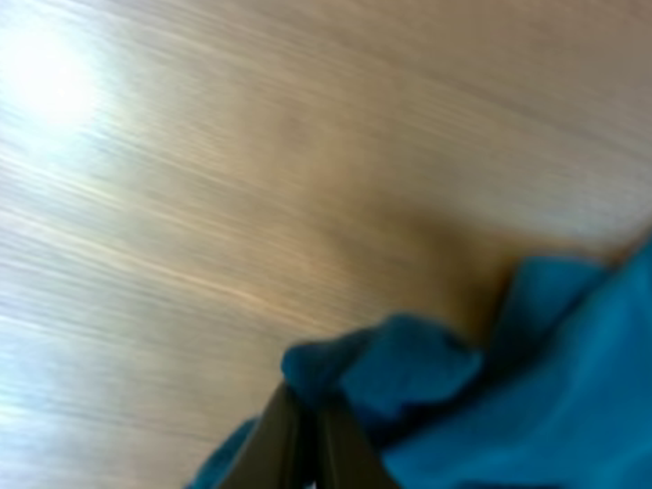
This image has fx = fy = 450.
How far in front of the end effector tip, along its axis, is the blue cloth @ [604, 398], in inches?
Approx. 4.7 in
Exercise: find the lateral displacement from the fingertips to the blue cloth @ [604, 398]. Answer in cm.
Right by 16.7 cm
